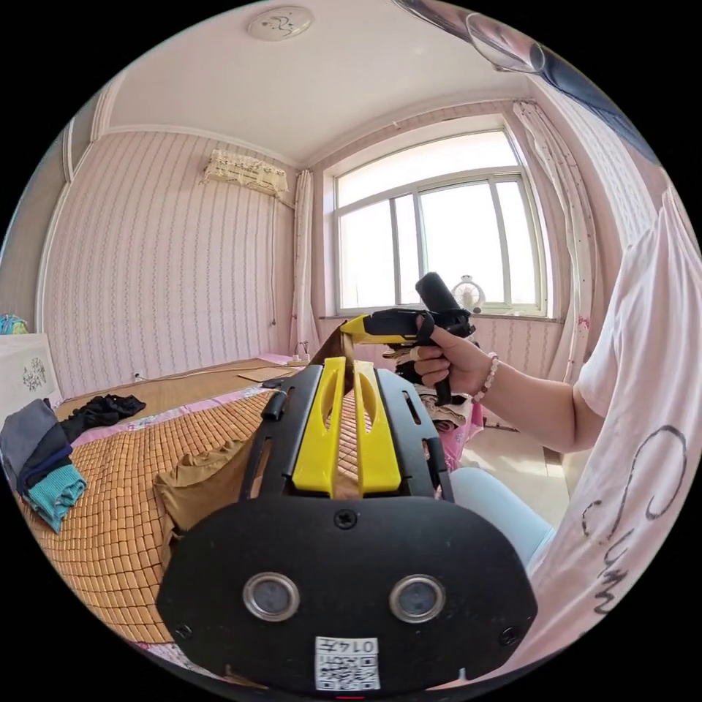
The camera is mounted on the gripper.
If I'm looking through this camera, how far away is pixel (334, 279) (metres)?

2.525 metres

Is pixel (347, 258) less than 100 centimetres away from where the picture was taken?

no

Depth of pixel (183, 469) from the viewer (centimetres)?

44.8 centimetres

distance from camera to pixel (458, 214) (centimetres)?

152.7 centimetres

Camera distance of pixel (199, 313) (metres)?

1.741 metres

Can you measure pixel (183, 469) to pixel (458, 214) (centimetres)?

253.6 centimetres

